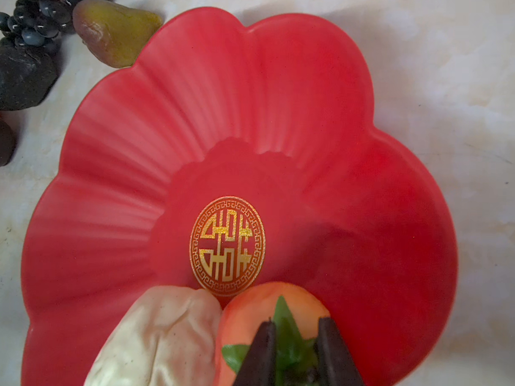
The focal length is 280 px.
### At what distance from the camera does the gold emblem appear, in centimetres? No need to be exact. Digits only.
19

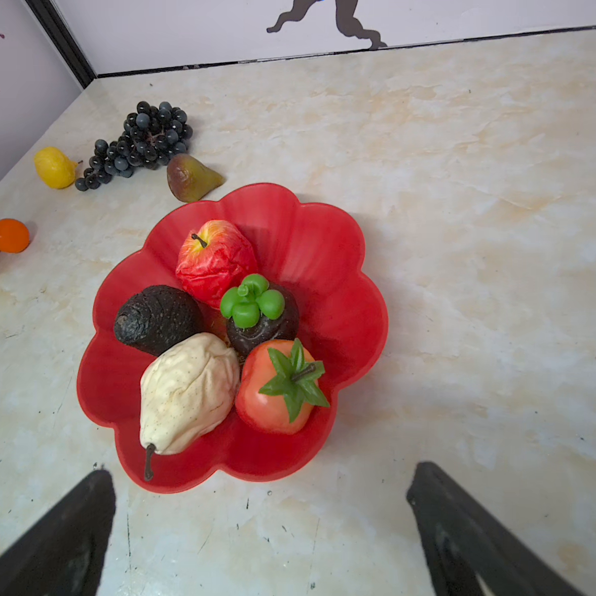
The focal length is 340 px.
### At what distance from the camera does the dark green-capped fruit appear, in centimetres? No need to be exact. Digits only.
26

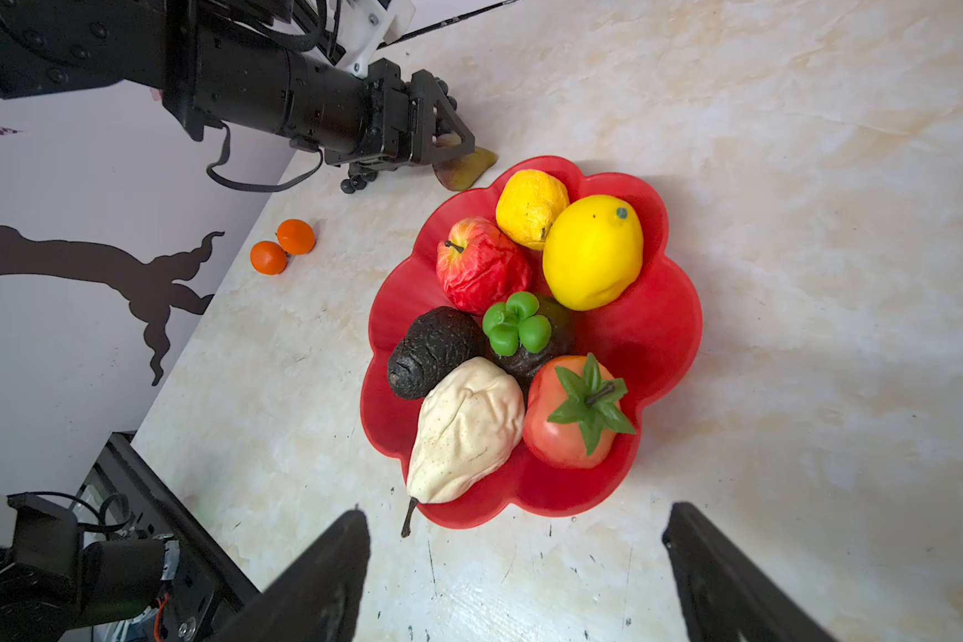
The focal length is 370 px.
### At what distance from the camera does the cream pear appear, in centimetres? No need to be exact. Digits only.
22

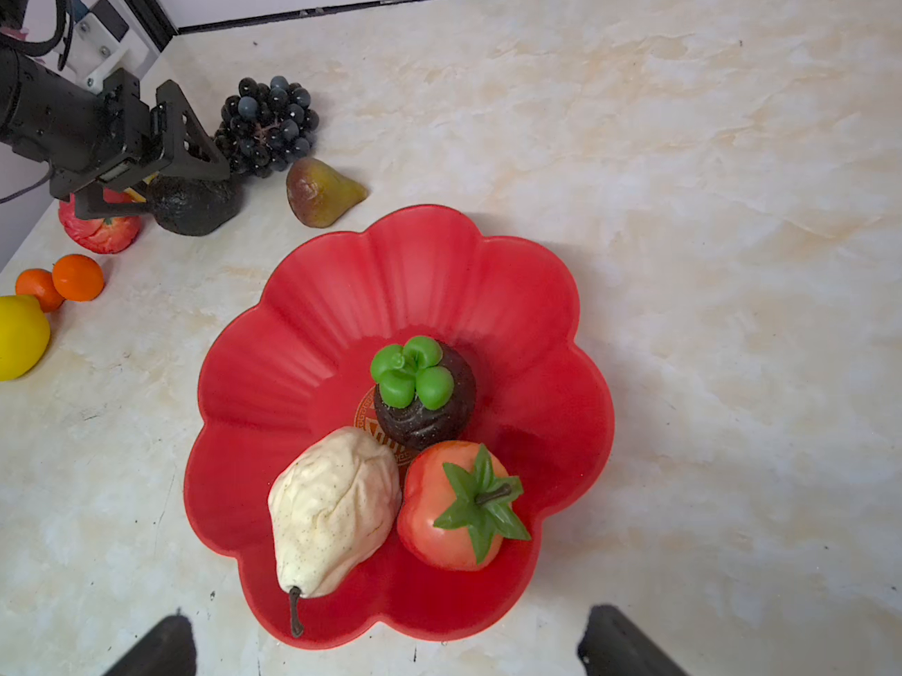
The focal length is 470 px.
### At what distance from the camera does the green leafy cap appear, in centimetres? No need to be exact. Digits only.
21

